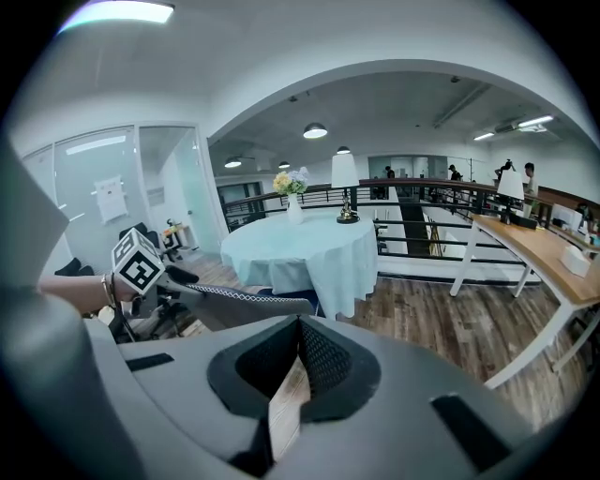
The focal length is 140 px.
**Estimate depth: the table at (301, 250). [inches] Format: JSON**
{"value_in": 21.7}

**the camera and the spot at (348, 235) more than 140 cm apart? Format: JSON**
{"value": false}

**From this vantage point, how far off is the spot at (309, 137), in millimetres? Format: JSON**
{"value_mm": 2679}

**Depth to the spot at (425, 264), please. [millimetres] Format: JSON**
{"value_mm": 1273}

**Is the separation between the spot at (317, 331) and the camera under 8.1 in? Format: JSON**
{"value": true}

